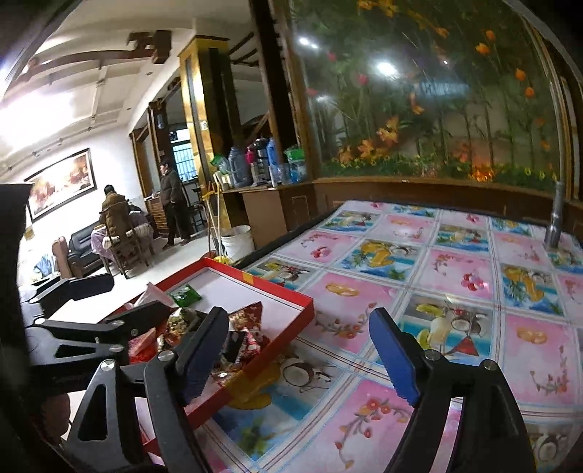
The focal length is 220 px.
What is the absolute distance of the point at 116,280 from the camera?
2.362m

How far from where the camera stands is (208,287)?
36.4cm

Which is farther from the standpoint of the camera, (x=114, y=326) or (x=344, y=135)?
(x=344, y=135)

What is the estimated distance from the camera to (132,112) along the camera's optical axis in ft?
9.311

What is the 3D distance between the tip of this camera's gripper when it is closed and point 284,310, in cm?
16.5

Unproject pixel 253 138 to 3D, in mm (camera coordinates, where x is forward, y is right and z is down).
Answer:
(1961, -433, -1093)

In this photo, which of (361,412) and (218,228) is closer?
(361,412)

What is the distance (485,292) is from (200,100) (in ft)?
8.053

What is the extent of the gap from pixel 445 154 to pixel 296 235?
3.613 ft

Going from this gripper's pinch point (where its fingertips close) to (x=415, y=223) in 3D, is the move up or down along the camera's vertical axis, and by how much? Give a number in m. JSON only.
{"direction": "up", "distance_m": 0.102}

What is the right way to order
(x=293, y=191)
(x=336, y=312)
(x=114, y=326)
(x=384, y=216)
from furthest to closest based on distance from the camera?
(x=293, y=191) → (x=384, y=216) → (x=336, y=312) → (x=114, y=326)

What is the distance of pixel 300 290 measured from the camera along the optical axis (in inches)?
13.48

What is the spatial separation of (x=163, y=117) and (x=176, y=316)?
4.007m

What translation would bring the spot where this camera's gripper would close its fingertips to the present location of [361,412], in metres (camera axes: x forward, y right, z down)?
(0.022, 0.054, 0.104)

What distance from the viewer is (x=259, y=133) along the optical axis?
1920 millimetres

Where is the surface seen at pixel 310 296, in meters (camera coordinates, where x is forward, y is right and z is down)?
(0.326, 0.020, 0.068)

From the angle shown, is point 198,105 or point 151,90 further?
point 151,90

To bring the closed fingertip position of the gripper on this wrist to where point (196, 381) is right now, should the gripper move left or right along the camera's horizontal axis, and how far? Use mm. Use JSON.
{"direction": "left", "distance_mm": 40}

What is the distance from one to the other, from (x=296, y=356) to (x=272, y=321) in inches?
2.44

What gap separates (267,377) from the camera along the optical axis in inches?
8.05

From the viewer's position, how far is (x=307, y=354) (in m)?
0.227

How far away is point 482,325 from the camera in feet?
0.623

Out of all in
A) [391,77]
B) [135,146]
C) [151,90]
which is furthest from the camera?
[135,146]

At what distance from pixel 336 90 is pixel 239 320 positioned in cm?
150.4

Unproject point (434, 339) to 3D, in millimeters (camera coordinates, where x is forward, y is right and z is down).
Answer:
(202, 152, 99)

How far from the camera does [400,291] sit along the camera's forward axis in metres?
0.288

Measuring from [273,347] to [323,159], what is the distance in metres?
1.489
